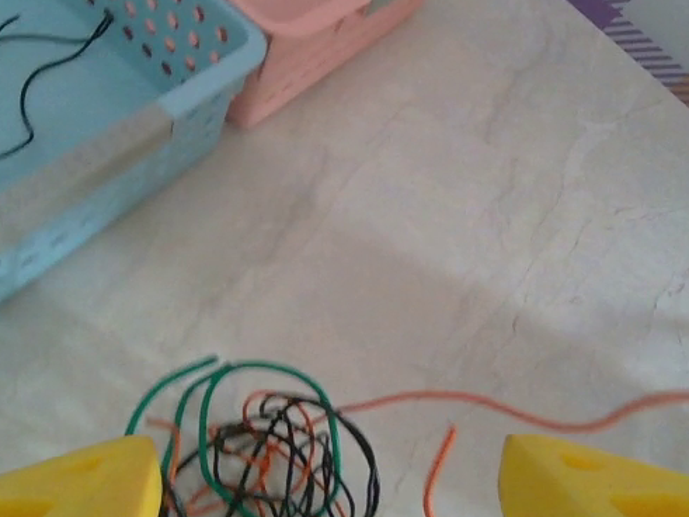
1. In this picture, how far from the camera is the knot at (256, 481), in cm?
Approximately 23.7 cm
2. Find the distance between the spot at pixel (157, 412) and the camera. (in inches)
Approximately 9.3 in
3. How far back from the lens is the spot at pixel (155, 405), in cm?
Approximately 23.7 cm
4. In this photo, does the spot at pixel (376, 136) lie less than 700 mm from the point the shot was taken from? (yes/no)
Yes
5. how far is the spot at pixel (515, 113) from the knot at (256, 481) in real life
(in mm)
Approximately 306 mm
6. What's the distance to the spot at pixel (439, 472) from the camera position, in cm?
Approximately 26.7 cm
